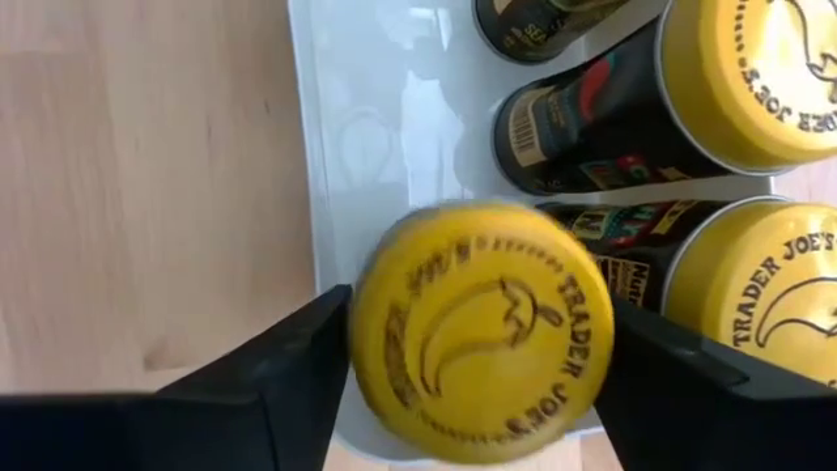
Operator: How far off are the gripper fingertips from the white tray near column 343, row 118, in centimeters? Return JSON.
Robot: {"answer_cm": 10.4}
